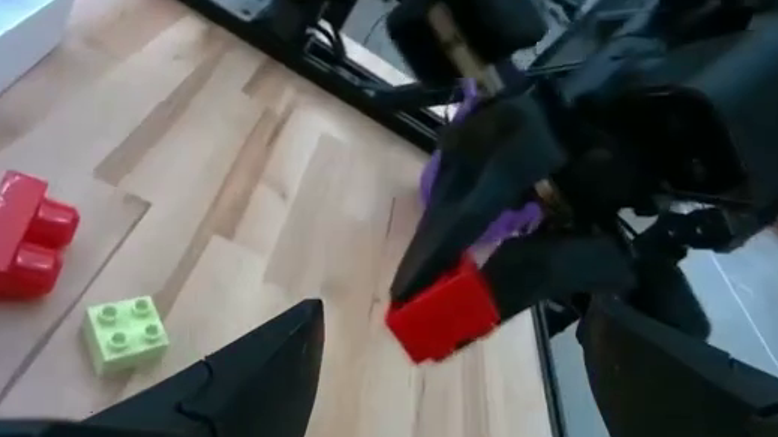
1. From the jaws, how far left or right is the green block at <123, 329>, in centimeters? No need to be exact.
Estimate: 16 centimeters to the left.
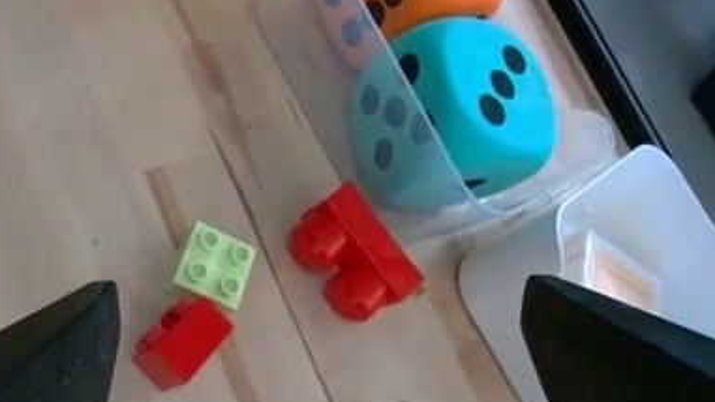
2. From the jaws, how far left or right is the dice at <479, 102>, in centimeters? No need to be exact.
Estimate: 9 centimeters to the right.
